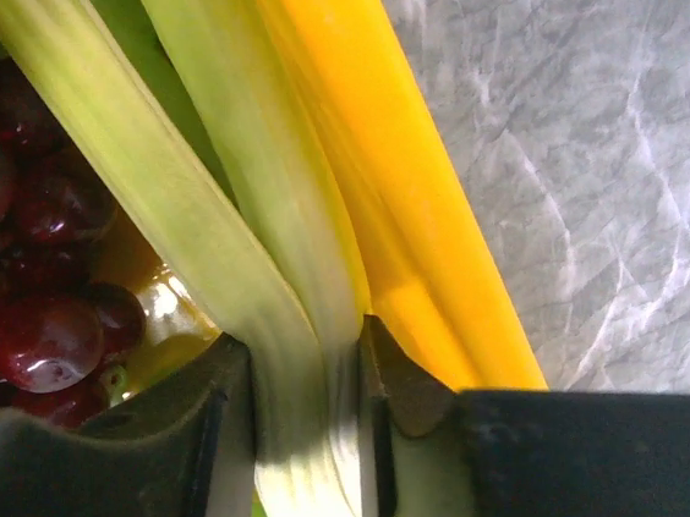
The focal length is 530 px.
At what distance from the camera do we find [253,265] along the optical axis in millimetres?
108

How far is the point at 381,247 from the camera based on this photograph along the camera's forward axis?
0.396 ft

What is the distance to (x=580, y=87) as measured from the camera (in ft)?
0.486

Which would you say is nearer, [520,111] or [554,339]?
[520,111]

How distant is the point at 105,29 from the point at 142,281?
6.8cm

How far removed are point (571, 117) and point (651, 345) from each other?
98mm

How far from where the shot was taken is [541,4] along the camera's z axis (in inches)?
5.37

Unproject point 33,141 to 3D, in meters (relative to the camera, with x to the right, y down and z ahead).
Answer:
(-0.061, -0.023, 0.103)

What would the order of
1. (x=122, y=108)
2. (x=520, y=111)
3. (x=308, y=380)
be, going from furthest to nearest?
(x=520, y=111) > (x=308, y=380) > (x=122, y=108)

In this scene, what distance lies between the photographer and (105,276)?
0.132m

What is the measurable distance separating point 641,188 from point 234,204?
130 millimetres

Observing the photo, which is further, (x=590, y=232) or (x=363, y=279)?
(x=590, y=232)

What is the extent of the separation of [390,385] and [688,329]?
16.0cm

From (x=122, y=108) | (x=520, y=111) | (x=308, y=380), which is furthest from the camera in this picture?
(x=520, y=111)

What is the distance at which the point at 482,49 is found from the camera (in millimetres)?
138

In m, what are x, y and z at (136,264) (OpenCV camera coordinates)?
(-0.054, 0.002, 0.136)

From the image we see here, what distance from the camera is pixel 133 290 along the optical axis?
0.139 metres

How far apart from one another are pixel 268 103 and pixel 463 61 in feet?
0.208

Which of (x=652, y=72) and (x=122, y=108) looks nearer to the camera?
(x=122, y=108)

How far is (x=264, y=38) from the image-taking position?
0.098m

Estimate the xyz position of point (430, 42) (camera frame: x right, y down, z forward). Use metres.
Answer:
(0.022, -0.055, 0.135)

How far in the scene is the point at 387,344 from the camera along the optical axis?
4.47 inches
